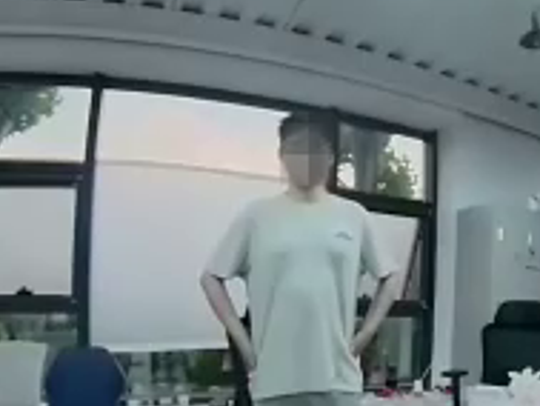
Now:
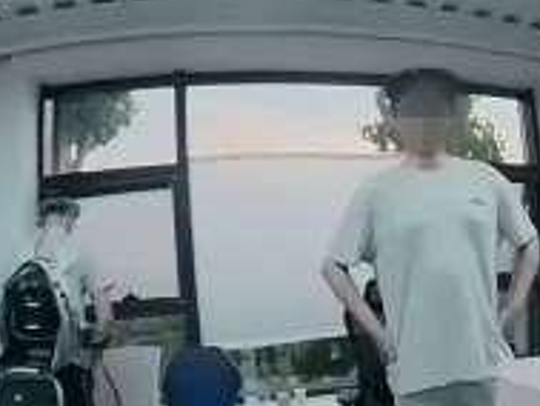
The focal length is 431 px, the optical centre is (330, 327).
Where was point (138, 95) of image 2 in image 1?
[60, 90]
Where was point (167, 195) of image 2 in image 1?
[70, 194]
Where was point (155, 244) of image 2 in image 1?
[53, 241]
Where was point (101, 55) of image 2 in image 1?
[25, 49]
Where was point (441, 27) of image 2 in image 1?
[354, 64]
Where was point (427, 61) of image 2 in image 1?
[336, 96]
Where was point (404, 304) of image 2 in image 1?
[267, 319]
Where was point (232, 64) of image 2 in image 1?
[150, 74]
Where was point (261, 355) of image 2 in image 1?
[158, 361]
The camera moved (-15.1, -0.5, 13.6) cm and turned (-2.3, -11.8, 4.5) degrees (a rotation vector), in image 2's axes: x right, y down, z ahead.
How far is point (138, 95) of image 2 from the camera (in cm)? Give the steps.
Same point in image 1: (60, 90)
Lens distortion: too large to triangulate
Depth by eye ≈ 249.4 cm
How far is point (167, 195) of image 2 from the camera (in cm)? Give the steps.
Same point in image 1: (70, 194)
Lens distortion: too large to triangulate
Depth by eye ≈ 257.3 cm
